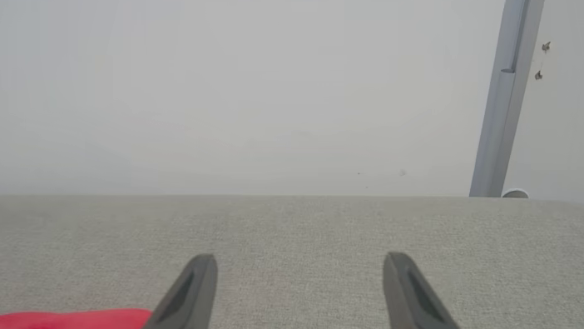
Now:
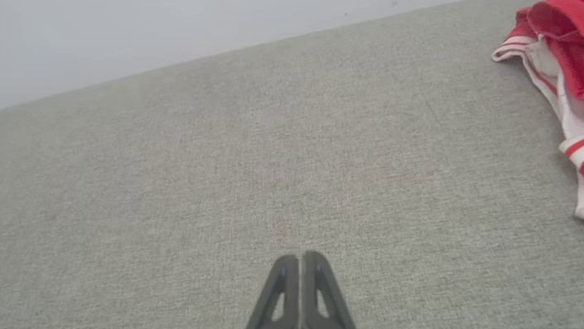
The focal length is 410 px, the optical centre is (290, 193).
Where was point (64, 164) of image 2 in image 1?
[64, 291]
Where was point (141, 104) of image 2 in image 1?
[148, 242]
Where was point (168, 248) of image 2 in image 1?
out of view
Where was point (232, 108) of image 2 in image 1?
[224, 274]
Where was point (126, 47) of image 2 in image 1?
[157, 155]
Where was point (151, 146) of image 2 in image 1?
[144, 296]
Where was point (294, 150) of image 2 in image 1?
out of view
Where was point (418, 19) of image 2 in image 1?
[409, 217]
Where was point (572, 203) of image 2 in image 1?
out of view
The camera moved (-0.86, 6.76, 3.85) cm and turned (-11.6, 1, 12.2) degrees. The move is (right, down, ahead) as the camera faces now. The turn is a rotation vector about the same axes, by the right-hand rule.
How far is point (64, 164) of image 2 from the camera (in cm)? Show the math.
In image 1: (64, 291)
Lens distortion: small
Corrected for the turn = (64, 291) rotated by (11.6, -1, -12.2) degrees = (80, 252)
Parallax in y = 252 − 164 = 88 px
Pixels from centre = 252 − 193 = 59 px
Depth = (focal length × move down − pixels from centre × move ahead) / parallax = (410 × 6.76 − 59 × 3.85) / 88 = (2771.6 − 227.15) / 88 = 2544.45 / 88 = 28.9 cm
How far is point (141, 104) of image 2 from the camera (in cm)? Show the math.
In image 1: (148, 242)
Lens distortion: small
Corrected for the turn = (148, 242) rotated by (11.6, -1, -12.2) degrees = (146, 189)
Parallax in y = 189 − 104 = 85 px
Pixels from centre = 189 − 193 = -4 px
Depth = (focal length × move down − pixels from centre × move ahead) / parallax = (410 × 6.76 − (-4) × 3.85) / 85 = (2771.6 − (-15.4)) / 85 = 2787 / 85 = 32.8 cm
